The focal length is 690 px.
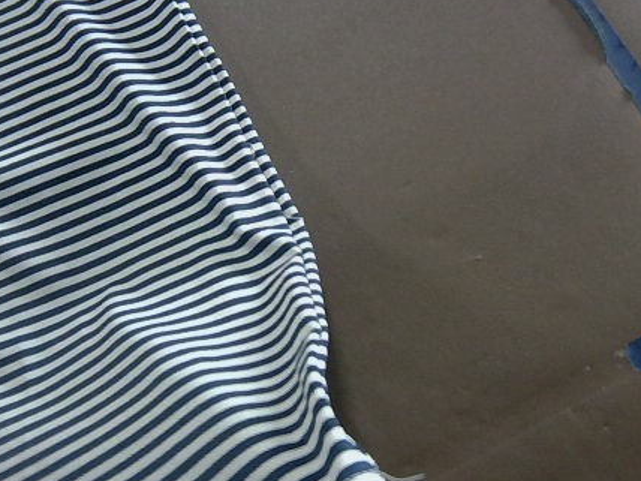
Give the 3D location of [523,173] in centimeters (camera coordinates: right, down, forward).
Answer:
(7.7, -2.6, 26.3)

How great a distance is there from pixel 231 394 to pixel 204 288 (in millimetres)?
43

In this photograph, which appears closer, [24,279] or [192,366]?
[192,366]

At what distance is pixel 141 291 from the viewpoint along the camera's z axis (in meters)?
0.266

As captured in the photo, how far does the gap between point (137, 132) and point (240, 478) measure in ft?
0.462

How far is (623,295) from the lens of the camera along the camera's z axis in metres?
0.248

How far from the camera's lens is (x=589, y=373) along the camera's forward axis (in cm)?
24.4

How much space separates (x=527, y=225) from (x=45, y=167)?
0.628ft

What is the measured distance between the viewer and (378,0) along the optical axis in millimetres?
286

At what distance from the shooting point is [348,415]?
249mm

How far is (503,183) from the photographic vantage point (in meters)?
0.263

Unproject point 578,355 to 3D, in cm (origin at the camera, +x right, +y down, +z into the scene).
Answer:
(9.1, 4.1, 24.5)

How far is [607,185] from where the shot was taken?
0.258 m

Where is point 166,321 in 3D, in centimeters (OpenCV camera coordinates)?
(-5.8, 3.0, 26.1)

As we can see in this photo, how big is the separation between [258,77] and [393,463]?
159 mm

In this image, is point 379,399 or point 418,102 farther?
point 418,102

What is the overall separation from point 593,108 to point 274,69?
0.418 ft

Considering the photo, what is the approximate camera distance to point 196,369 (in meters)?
0.250

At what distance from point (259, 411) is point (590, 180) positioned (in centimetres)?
14.8

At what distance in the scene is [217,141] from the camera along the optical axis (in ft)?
0.906

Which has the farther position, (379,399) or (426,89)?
(426,89)
